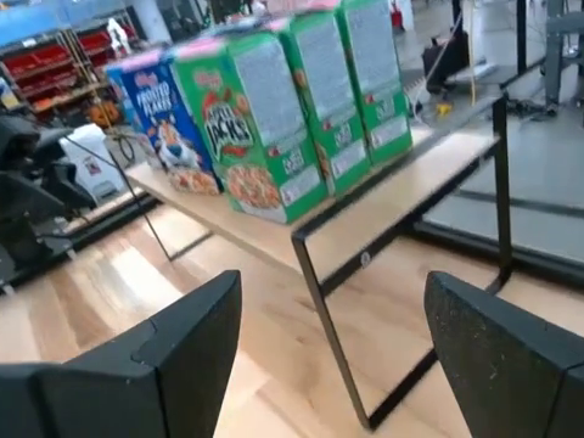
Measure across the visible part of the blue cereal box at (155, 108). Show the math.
True span: about 12.6 cm
Opposite edges: (134, 56), (188, 190)
Span in pixels = sqrt((188 - 134)^2 + (190 - 56)^2) = 144 px
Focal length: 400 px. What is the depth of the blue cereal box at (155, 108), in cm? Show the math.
Depth = focal length * true span / span in pixels = 400 * 12.6 / 144 = 35.0 cm
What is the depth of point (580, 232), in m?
1.557
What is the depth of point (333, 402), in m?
0.314
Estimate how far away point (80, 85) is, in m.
4.679
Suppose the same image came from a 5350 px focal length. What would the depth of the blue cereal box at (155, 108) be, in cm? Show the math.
Depth = focal length * true span / span in pixels = 5350 * 12.6 / 144 = 468.1 cm
